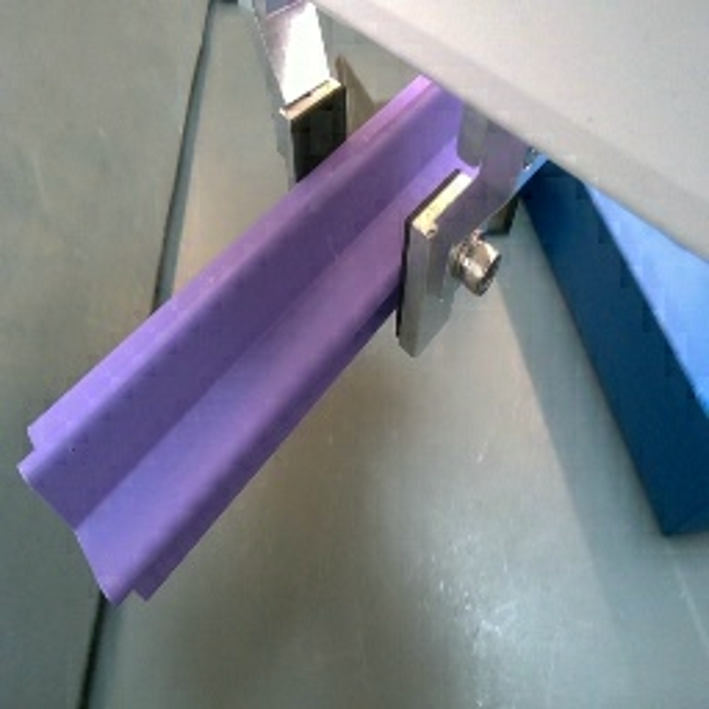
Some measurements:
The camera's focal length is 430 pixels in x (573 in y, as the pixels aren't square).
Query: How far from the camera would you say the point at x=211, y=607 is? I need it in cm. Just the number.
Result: 18.3
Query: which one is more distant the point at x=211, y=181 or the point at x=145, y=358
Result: point at x=211, y=181
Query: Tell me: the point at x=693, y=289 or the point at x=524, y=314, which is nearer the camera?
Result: point at x=693, y=289
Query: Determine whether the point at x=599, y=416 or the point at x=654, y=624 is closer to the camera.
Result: point at x=654, y=624
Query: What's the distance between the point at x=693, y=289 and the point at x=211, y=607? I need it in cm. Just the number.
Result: 24.1
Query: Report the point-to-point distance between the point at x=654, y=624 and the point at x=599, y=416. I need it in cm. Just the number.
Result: 7.5
